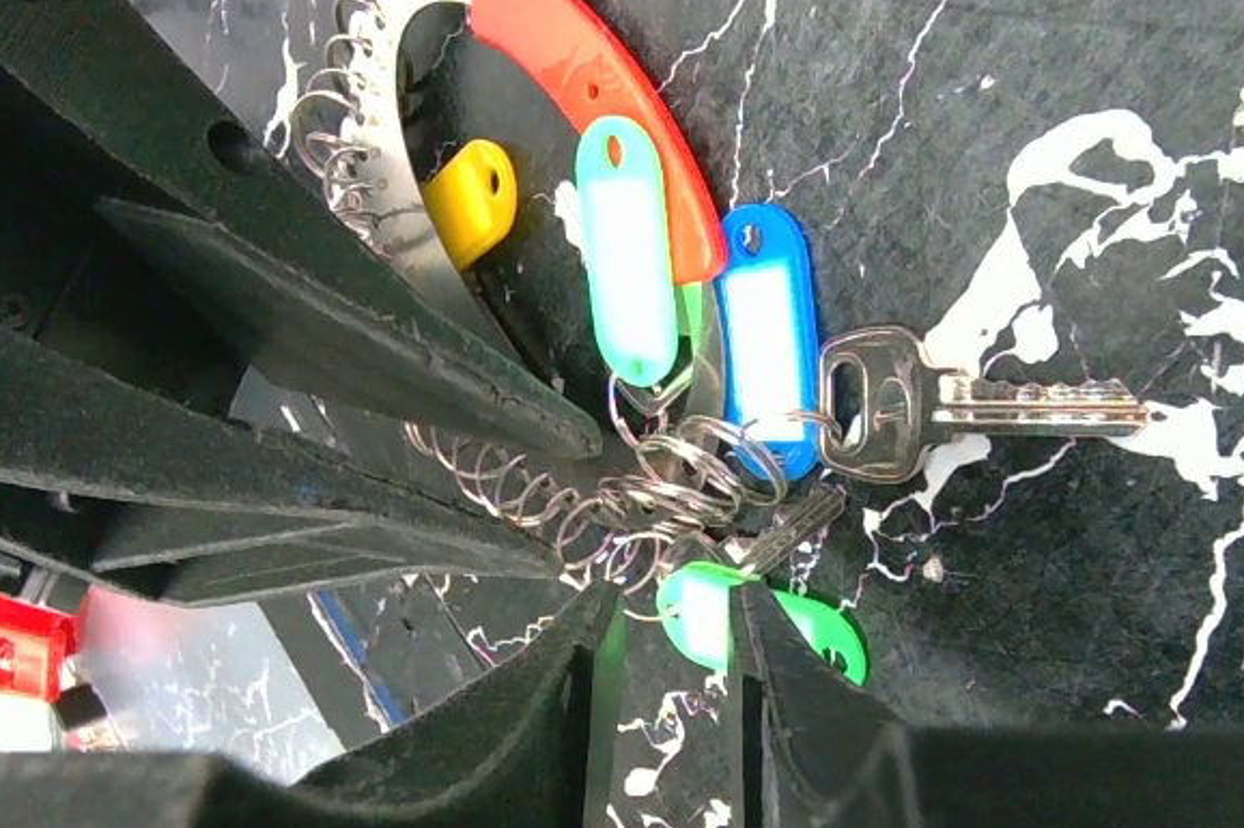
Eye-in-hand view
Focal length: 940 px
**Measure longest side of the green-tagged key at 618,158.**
1.9 in

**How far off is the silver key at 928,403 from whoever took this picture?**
5.8 in

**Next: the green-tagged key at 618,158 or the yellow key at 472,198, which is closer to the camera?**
the green-tagged key

